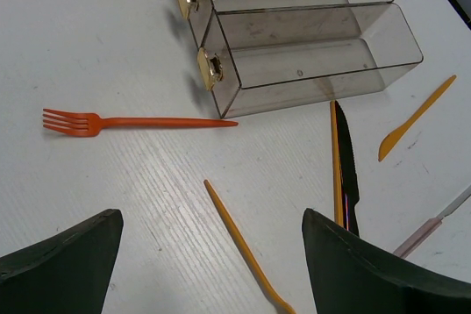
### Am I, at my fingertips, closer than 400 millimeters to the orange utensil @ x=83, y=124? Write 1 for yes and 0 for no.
1

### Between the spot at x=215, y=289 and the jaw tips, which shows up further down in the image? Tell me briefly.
In the image, the spot at x=215, y=289 appears further down.

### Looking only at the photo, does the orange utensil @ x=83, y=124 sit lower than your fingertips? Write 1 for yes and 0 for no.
0.

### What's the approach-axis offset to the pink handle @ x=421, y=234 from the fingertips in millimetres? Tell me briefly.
111 millimeters along the approach axis.

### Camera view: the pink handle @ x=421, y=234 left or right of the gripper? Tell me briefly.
Right, judging by the image.

